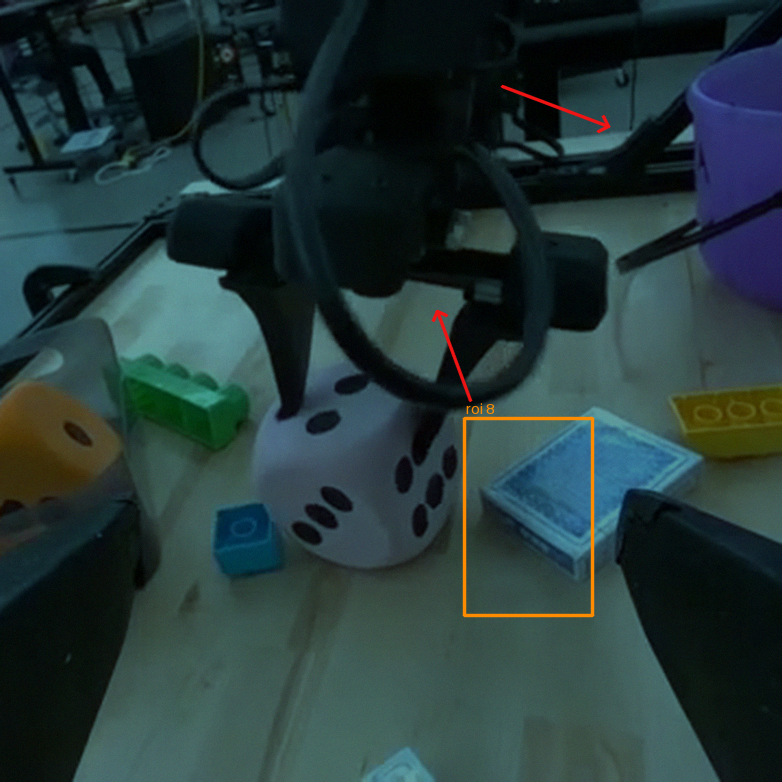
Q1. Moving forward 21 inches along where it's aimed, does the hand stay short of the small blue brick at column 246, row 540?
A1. No

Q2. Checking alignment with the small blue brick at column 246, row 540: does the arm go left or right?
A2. left

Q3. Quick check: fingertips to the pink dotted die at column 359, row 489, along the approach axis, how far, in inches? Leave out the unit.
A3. 7.2

